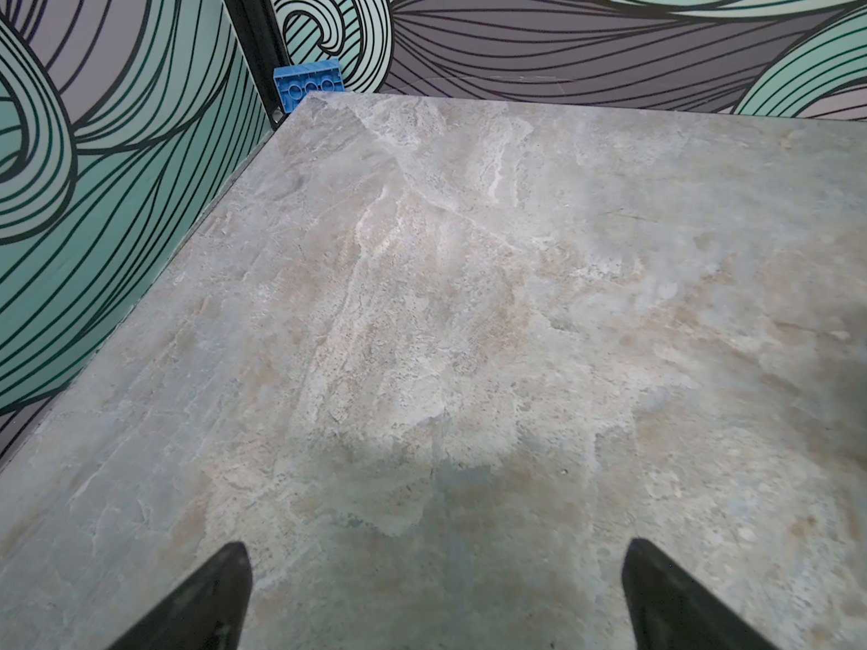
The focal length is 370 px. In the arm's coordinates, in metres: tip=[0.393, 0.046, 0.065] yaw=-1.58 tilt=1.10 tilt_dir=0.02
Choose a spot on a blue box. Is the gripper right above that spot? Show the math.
Blue box: at (300, 79)
Where the gripper would land: (446, 576)
Error right in the image ≈ -0.143 m
Error up in the image ≈ 0.410 m
Image right, in the arm's axes = (cos(yaw), sin(yaw)) = (cos(-1.58), sin(-1.58)) = (-0.009, -1.000)
Image up, in the arm's axes = (-sin(yaw), cos(yaw)) = (1.000, -0.009)
Move = error right · image right + error up · image up = -0.143 · (-0.009, -1.000) + 0.410 · (1.000, -0.009) = (0.411, 0.139) m
Goal = tip + move = (0.393, 0.046) + (0.411, 0.139) = (0.804, 0.185) m
Length of the move = √(0.411² + 0.139²) = 0.434 m
Lined up (within 0.02 m)? 0.434 ≥ 0.02, so no
